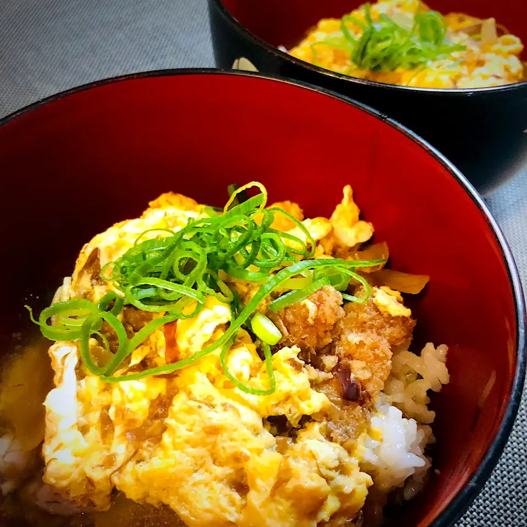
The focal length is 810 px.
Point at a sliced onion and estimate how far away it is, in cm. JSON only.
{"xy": [400, 280], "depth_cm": 21.4}
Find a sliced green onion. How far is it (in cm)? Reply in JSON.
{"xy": [248, 310], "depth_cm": 18.5}
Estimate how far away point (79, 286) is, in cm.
20.1
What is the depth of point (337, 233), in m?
0.215
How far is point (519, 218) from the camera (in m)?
0.277
